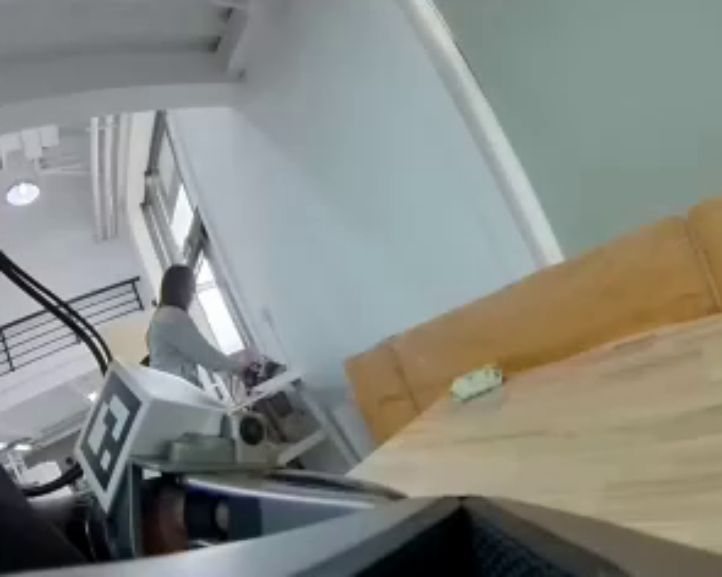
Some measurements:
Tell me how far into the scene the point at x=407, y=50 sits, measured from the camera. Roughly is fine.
47 inches
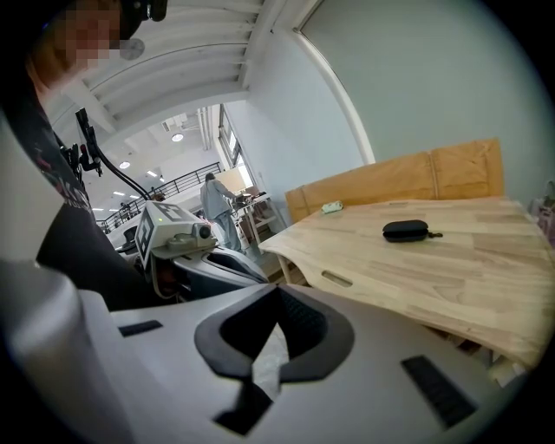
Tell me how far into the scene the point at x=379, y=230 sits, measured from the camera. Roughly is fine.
19 inches
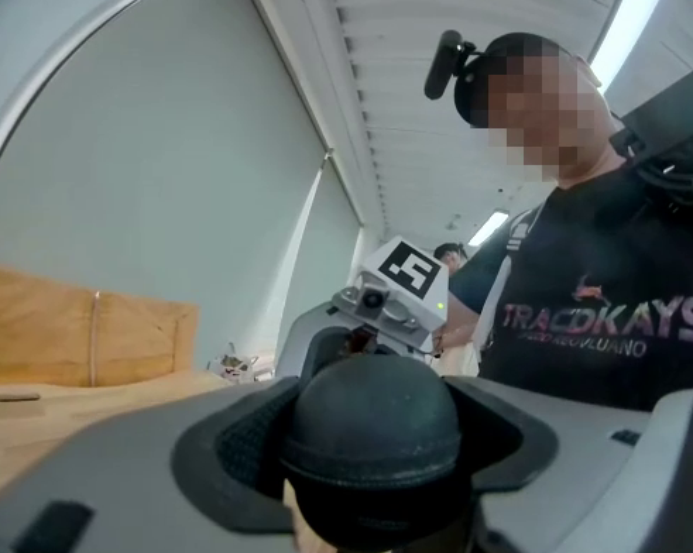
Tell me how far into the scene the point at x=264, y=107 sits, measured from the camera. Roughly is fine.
44 inches
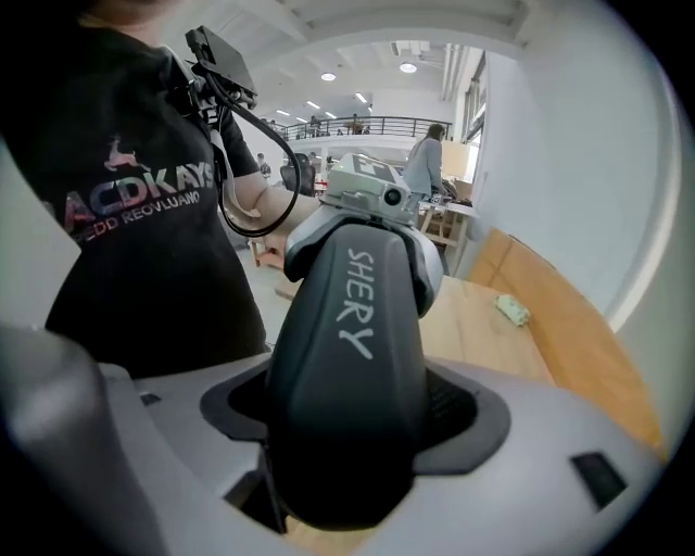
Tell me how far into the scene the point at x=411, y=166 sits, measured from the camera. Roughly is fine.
50 inches
